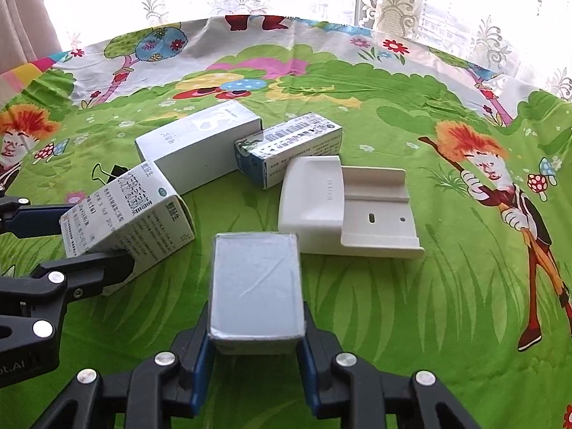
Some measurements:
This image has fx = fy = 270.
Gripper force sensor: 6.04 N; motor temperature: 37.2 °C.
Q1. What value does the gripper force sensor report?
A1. The gripper force sensor reports 6.04 N.

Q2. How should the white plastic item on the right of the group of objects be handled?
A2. Grip its sides gently.

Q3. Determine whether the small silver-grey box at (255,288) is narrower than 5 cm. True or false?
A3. True.

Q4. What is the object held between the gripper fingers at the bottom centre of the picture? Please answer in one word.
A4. Box

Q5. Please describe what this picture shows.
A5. Robotic grippers are seen over a table with a bright green cartoon-patterned cloth, on which there are several small boxes and a white plastic holder, with lace curtains behind.

